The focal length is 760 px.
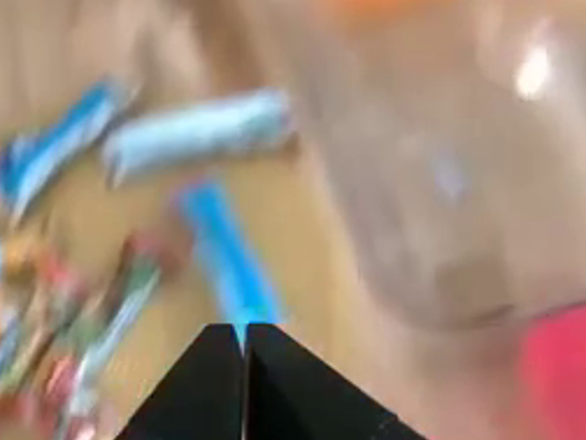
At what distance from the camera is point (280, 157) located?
48.6 cm

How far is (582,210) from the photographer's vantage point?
1.438ft

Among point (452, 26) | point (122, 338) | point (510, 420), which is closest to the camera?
point (510, 420)

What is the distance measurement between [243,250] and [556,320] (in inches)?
6.64

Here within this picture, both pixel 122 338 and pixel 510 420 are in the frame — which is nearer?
pixel 510 420

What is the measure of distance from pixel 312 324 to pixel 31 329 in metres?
0.169

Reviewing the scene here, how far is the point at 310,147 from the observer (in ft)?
1.591

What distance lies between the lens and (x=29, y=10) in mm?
587

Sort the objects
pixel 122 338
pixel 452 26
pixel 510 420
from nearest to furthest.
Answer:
pixel 510 420 → pixel 122 338 → pixel 452 26

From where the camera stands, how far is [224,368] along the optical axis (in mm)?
87

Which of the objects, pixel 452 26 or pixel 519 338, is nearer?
pixel 519 338

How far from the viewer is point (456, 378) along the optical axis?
1.344 ft

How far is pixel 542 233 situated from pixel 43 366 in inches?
11.45

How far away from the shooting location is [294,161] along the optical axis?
1.584 feet

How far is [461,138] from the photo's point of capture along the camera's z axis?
470 millimetres

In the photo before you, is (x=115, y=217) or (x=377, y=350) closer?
(x=377, y=350)

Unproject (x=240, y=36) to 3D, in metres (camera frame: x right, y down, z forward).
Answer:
(-0.038, -0.130, 0.535)

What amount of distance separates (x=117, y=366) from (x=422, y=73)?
263 millimetres

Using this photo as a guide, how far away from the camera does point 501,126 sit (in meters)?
0.469

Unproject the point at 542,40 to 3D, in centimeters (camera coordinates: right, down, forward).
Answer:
(14.9, -10.9, 49.0)

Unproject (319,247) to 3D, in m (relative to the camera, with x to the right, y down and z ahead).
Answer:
(0.014, 0.017, 0.455)

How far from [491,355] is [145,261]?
0.203 metres

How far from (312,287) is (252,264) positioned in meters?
0.038
